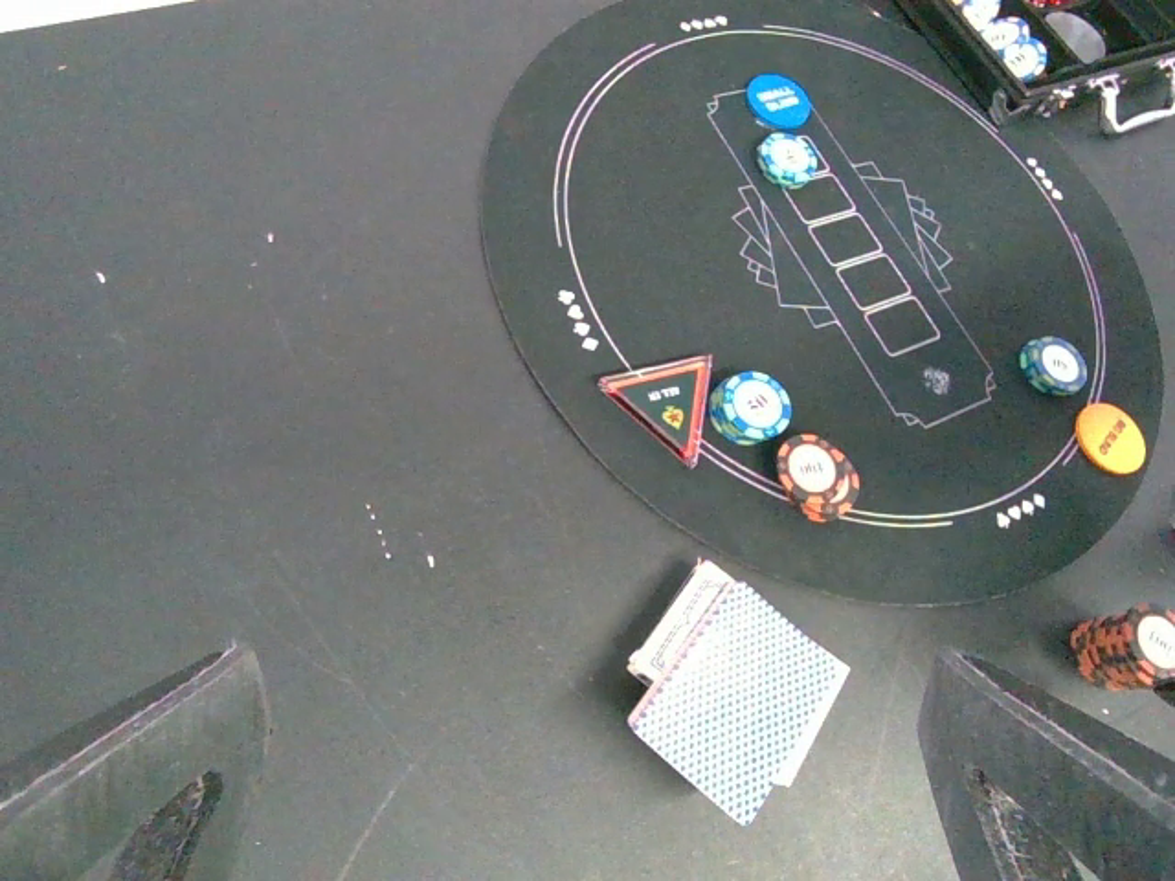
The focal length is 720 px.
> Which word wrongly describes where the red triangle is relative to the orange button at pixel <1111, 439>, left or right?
right
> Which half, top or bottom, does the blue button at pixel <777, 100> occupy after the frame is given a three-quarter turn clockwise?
top
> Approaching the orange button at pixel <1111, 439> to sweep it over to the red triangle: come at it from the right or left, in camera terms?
right
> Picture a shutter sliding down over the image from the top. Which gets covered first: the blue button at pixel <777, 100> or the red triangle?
the blue button
